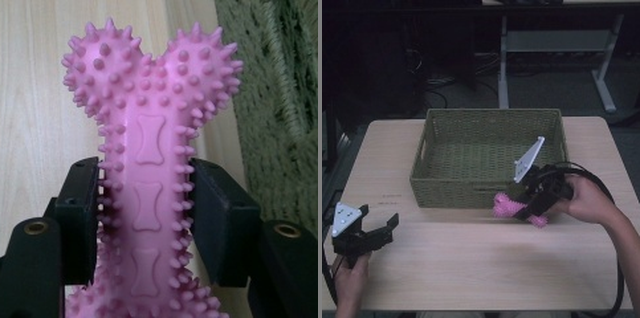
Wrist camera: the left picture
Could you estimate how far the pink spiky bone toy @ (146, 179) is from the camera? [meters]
0.082
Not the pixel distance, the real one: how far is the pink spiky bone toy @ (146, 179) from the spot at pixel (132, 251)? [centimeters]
2.0
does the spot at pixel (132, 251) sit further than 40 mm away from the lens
yep
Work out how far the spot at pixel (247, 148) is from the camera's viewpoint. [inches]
8.5
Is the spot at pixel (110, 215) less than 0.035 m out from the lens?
nope
